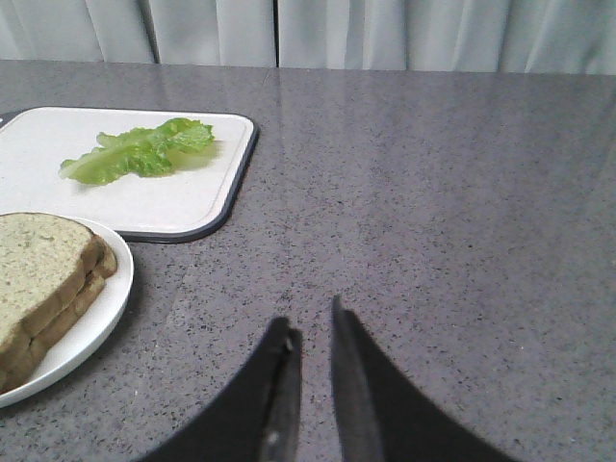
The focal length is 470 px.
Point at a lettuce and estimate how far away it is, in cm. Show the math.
Position in the image: (167, 148)
Edge pixels: (61, 168), (213, 138)
Apparent size = √((213 - 61)² + (168 - 138)²) = 155 px
True size ≈ 15.0 cm
Distance from the camera = focal length · true size / apparent size = 470 · 15.0 / 155 = 45.5 cm
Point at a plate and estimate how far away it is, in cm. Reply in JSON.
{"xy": [87, 336], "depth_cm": 32.5}
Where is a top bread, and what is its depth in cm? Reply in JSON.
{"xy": [56, 264], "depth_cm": 33.7}
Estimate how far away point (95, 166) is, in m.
0.476
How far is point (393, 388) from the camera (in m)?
0.080
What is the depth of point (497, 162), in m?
0.521
